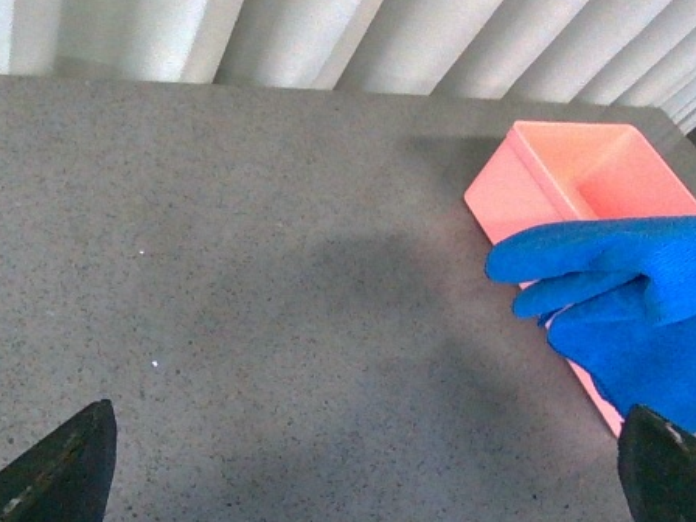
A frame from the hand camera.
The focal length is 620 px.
Is the camera more than 200 centimetres away from the bin at (586, 173)?
no

Which is nearer to the camera, would you say: the surface at (693, 33) or the surface at (572, 438)?
It's the surface at (572, 438).

Which lies at the greater depth: the surface at (236, 135) or the surface at (163, 252)?
the surface at (236, 135)

How far is the surface at (549, 493) from me, looking through this camera?
Somewhere near 50.5 centimetres.

